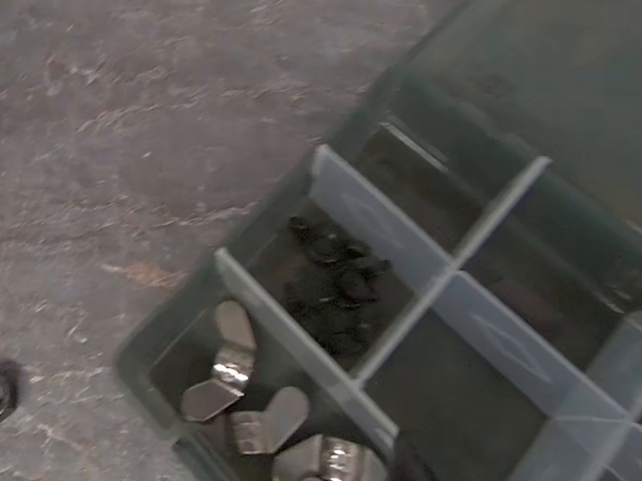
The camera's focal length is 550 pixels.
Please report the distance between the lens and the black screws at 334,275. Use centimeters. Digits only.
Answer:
29.3
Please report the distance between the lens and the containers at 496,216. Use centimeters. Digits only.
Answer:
25.9
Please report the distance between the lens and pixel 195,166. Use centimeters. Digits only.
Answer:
30.7
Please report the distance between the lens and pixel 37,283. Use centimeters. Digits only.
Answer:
27.5
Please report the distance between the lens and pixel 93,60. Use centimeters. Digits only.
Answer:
31.8
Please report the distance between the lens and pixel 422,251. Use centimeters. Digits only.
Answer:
26.1
